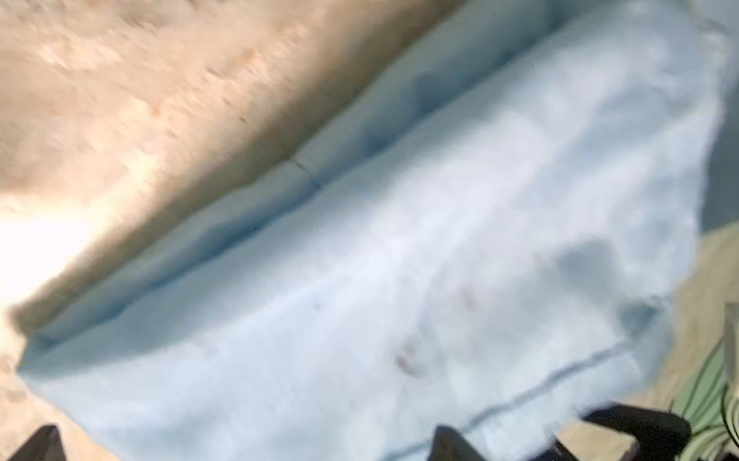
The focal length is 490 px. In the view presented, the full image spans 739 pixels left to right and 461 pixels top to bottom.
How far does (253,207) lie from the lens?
0.137m

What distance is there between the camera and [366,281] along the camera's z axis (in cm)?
15.3

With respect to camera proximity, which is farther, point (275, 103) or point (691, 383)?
point (691, 383)

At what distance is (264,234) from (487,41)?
0.289 ft

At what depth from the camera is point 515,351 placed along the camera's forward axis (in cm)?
19.7

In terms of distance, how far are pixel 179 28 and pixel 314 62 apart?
43mm

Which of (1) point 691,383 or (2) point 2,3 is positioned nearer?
(2) point 2,3

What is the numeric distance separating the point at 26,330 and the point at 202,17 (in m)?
0.094

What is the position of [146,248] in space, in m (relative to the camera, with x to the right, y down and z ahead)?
(-0.064, 0.006, 0.133)

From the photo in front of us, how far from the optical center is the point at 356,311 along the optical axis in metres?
0.157

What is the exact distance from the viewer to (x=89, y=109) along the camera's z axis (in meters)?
0.103

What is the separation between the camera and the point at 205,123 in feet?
0.413

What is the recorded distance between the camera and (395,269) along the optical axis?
156 millimetres

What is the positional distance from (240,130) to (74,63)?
49 mm

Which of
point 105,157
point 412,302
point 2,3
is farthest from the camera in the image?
point 412,302

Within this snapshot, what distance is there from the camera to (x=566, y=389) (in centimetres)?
21.3

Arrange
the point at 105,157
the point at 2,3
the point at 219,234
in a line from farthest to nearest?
the point at 219,234 → the point at 105,157 → the point at 2,3

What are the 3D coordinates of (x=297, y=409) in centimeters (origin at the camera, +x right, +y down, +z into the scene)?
(-2.5, 5.4, 16.5)

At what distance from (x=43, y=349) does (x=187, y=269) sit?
0.143 ft

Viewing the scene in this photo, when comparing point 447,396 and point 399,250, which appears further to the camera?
point 447,396

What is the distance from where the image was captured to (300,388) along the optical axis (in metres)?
0.161

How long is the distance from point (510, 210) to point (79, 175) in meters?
0.128

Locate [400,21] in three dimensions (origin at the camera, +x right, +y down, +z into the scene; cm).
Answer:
(0.9, -6.1, 15.3)
